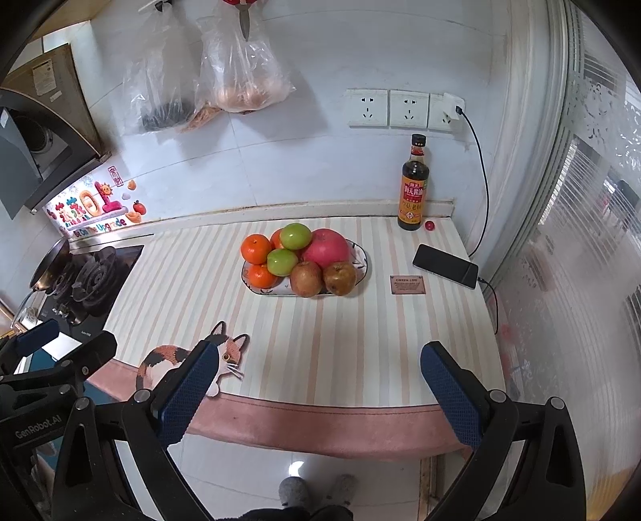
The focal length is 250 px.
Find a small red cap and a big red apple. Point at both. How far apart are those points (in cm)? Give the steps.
Small red cap: pixel (430, 225), depth: about 59.6 cm
Big red apple: pixel (325, 247), depth: about 48.6 cm
Offset in the image plane: about 28.6 cm
Depth offset = 59.6 - 48.6 = 11.0 cm
Distance = sqrt(offset in the image plane^2 + depth offset^2) = sqrt(28.6^2 + 11.0^2) = 30.6 cm
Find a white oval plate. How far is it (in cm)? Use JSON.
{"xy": [363, 257], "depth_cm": 53.8}
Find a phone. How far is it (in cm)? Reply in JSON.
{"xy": [445, 265], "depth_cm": 51.8}
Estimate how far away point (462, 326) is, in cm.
42.9
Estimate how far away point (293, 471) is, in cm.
85.1
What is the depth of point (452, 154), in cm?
49.5
